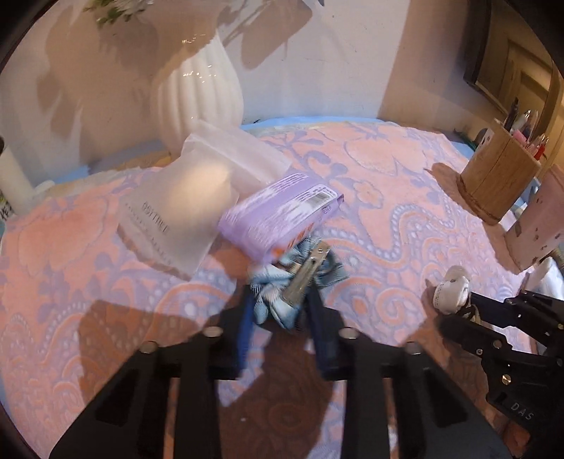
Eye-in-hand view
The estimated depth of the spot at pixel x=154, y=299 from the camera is 11.6 cm.
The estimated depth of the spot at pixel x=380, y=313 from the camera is 12.2 cm.
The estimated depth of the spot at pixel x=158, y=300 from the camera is 11.6 cm.
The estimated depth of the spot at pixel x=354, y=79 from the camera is 25.5 cm.
